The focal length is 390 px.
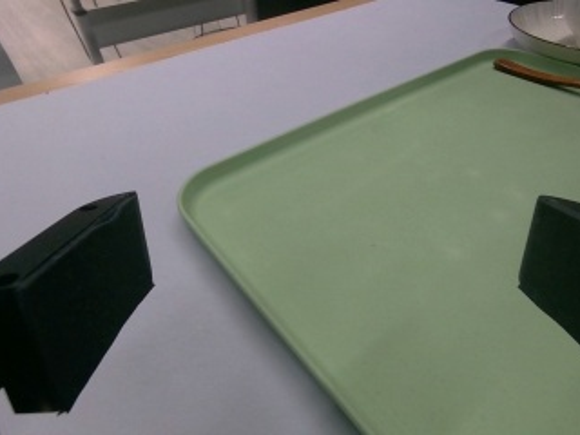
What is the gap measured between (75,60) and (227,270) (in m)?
2.32

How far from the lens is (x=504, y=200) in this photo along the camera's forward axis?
0.784ft

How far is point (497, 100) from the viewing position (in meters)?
0.33

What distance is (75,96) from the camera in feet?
1.28

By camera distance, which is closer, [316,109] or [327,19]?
[316,109]

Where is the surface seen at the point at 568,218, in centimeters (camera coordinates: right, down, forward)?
(5.9, 0.0, 8.0)

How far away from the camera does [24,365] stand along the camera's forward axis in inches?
2.47

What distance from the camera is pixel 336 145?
294 mm

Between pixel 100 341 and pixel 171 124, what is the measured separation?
29.0cm

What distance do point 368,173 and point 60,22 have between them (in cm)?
246.1

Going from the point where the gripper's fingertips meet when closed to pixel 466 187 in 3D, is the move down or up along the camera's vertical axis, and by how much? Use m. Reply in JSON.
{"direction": "up", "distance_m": 0.021}

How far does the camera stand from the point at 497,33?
1.533ft

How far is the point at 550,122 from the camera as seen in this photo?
0.995 feet

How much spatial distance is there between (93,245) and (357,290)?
0.474ft

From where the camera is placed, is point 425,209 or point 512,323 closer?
point 512,323

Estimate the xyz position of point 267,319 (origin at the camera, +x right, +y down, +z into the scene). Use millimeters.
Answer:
(-10, 47, 180)

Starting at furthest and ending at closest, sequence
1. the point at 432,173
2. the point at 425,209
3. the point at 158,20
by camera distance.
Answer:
the point at 158,20
the point at 432,173
the point at 425,209

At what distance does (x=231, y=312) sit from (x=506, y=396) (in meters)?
0.13

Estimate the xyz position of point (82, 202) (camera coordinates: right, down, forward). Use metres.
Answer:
(-0.137, -0.010, 0.266)

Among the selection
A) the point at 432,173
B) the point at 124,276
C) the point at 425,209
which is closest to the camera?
the point at 124,276

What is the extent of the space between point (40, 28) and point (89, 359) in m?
2.59

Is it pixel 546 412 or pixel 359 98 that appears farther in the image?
pixel 359 98

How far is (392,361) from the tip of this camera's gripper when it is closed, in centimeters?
8.8

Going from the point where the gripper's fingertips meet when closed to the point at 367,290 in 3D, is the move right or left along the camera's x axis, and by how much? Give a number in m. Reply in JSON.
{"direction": "right", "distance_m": 0.024}

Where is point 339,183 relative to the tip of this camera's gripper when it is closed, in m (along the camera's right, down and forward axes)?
(0.018, -0.024, 0.149)

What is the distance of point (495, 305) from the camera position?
18.5 cm

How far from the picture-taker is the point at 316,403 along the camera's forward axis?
15.9 centimetres
